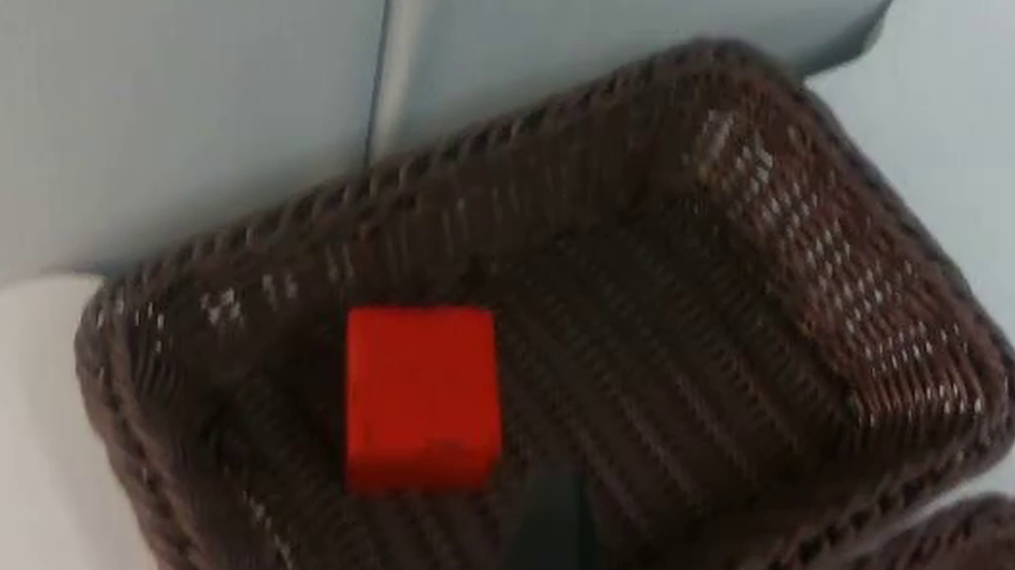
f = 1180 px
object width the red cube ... 0.048 metres
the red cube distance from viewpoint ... 0.386 metres
